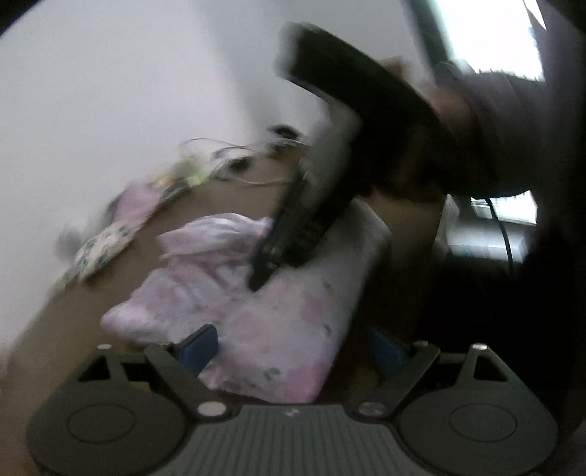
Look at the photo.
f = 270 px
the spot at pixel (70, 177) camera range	55.1 centimeters
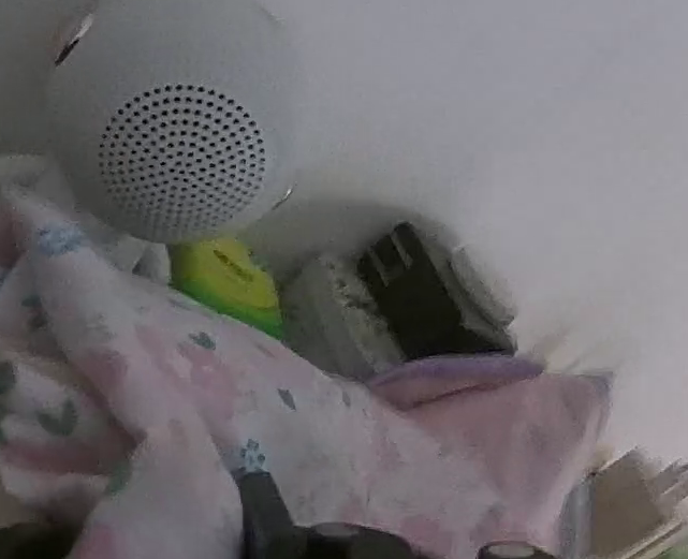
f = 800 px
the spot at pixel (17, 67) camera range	23.5 centimeters
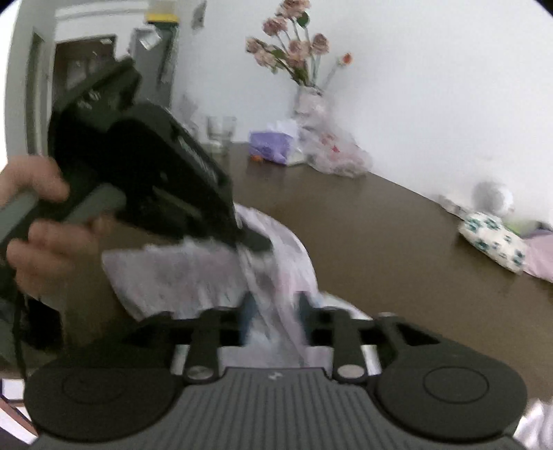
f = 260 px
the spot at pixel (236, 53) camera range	124.6 centimeters
